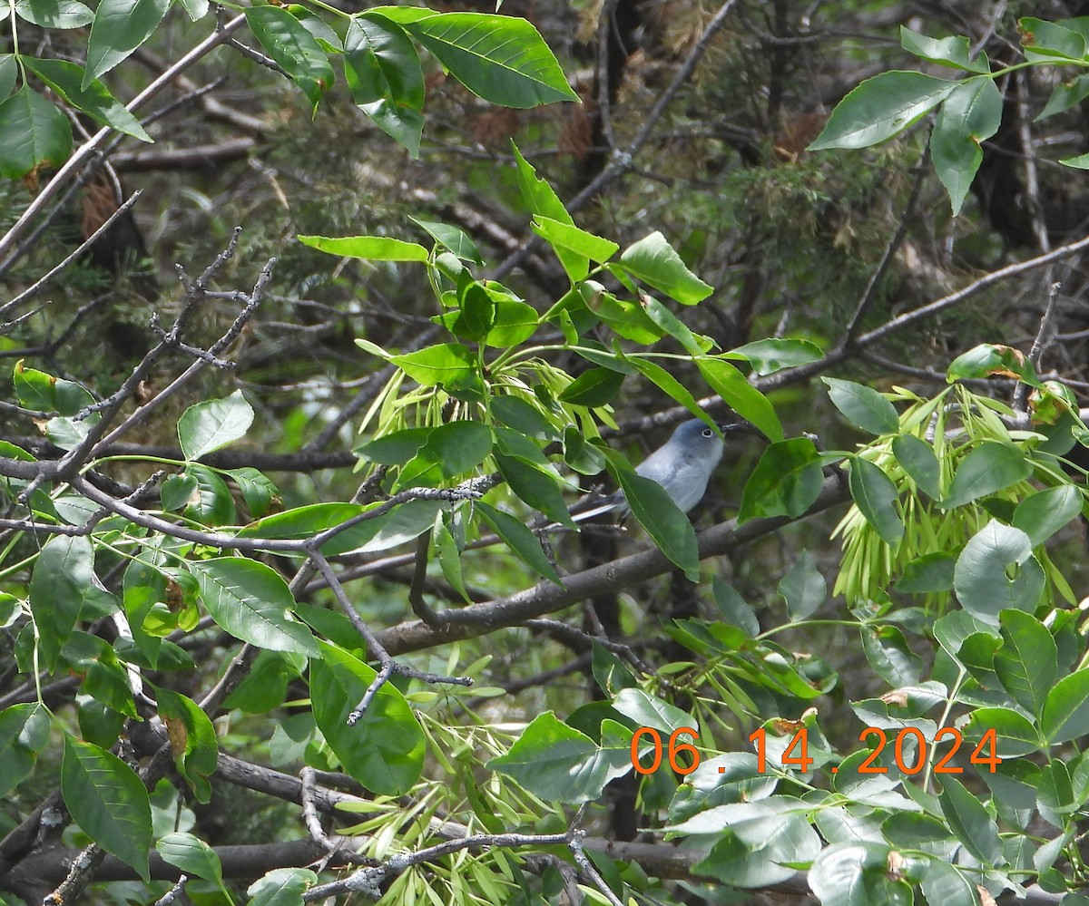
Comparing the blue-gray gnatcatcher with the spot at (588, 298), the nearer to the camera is the spot at (588, 298).
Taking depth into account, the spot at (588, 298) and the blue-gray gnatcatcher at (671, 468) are 14.3 inches apart.
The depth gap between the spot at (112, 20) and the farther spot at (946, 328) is 14.1 inches.
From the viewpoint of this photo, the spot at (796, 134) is 29.5 inches away.
